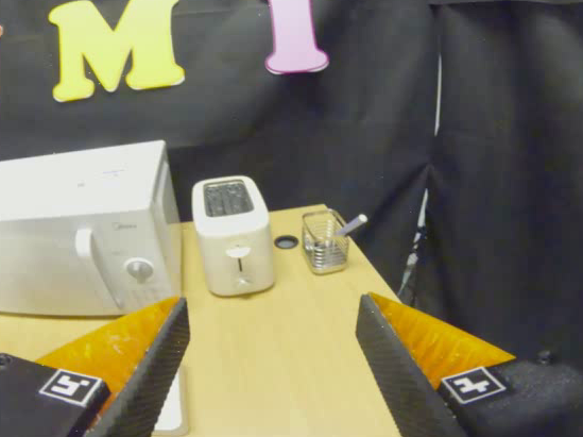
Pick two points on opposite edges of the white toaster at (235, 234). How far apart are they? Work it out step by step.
True span: about 11.5 cm
Opposite edges: (198, 241), (270, 229)
Span in the image = sqrt((270 - 198)^2 + (241 - 229)^2) = 73 px
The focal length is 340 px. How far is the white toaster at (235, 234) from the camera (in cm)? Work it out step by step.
Distance from the camera = focal length * true span / span in the image = 340 * 11.5 / 73 = 53.6 cm
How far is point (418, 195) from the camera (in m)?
1.02
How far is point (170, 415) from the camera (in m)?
0.30
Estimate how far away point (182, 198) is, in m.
0.89
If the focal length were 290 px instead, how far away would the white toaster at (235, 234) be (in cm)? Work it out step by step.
Distance from the camera = focal length * true span / span in the image = 290 * 11.5 / 73 = 45.7 cm
